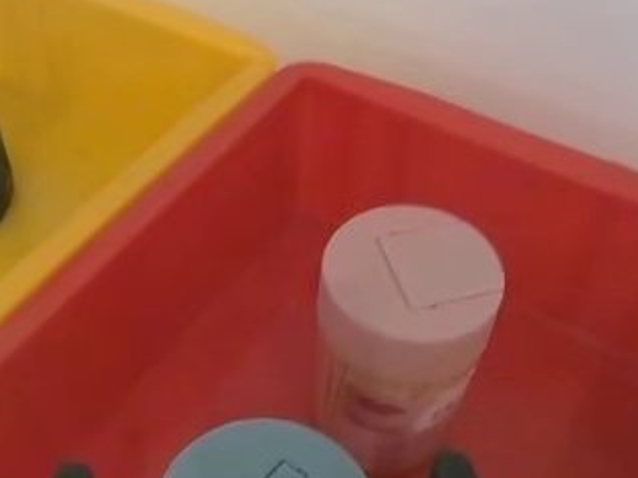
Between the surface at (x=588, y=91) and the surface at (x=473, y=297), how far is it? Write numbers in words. Fifteen centimetres.
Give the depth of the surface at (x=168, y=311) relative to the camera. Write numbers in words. Thirty centimetres.
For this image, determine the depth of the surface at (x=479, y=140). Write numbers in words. Thirty centimetres.
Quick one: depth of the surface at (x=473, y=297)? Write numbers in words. Twenty-three centimetres.
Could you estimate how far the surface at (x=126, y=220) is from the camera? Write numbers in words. Twenty-six centimetres.
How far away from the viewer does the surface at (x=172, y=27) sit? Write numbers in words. Thirty-four centimetres.
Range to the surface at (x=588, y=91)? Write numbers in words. Thirty-four centimetres.
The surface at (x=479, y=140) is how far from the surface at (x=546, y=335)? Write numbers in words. Eight centimetres.
